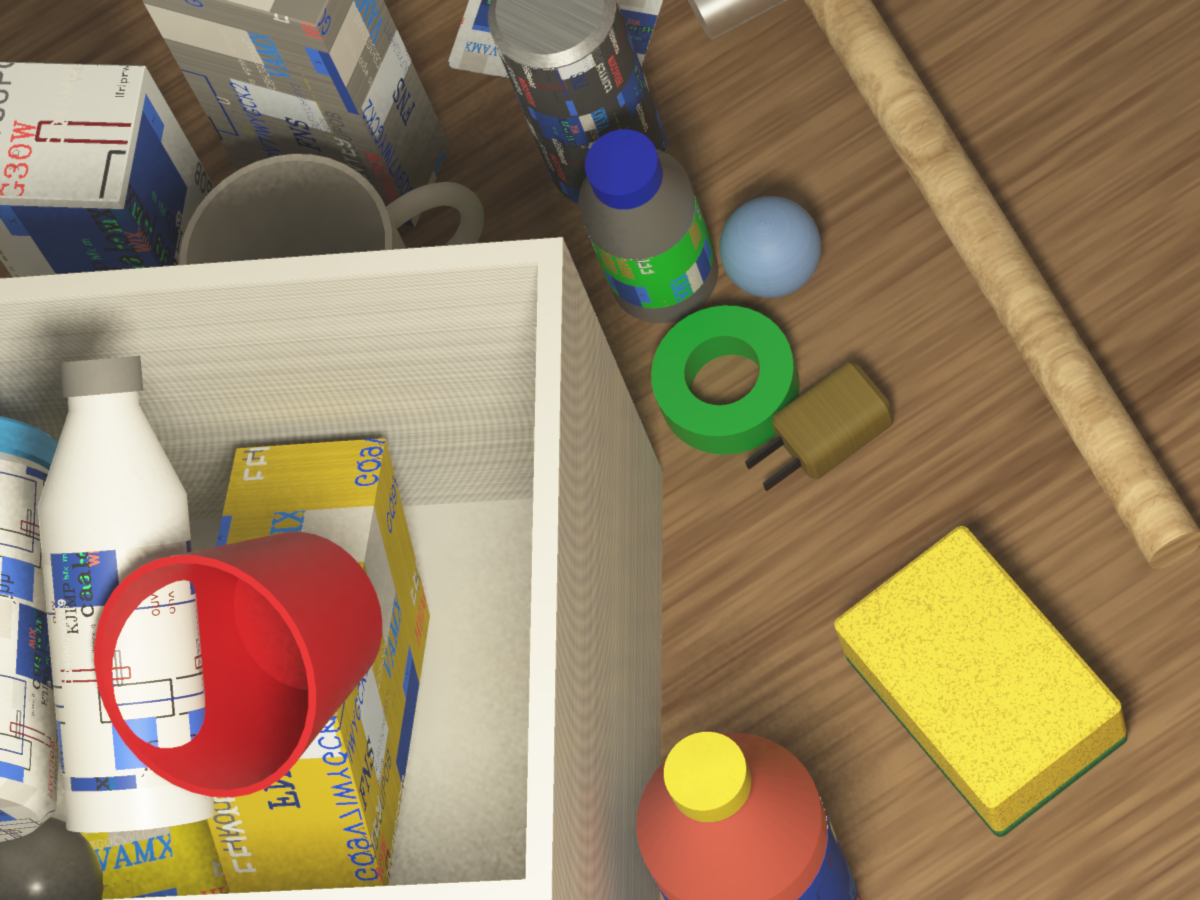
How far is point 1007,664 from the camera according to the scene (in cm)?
171.2

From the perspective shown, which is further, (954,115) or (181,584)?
(954,115)

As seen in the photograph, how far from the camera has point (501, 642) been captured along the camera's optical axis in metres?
1.795

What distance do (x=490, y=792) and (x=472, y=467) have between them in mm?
134

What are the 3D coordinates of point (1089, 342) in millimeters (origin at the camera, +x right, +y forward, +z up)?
(203, 1804, 45)

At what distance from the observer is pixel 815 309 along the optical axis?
1834mm

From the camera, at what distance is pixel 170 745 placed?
5.207 feet

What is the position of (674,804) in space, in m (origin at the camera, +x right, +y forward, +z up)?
(0.027, 1.587, -0.130)

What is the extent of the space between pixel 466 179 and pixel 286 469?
20.9 cm

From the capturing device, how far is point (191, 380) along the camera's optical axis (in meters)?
1.716

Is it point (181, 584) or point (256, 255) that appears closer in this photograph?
point (181, 584)

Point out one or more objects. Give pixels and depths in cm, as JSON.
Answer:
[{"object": "charger", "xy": [827, 424], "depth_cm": 178.5}]

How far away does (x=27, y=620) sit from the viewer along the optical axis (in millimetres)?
1662

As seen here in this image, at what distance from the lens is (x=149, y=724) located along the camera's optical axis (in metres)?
1.584

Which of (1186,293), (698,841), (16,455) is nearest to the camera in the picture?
(698,841)

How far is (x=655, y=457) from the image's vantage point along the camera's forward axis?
70.85 inches

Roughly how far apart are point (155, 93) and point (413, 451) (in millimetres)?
187

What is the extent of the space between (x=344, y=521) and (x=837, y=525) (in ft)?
0.707
